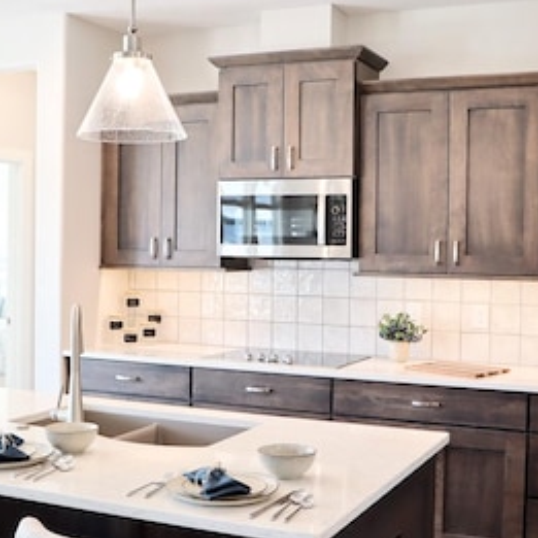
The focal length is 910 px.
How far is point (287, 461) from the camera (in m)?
2.154
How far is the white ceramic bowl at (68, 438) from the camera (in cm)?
239.8
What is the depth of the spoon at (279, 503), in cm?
199.3
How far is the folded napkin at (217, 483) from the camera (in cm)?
198.3
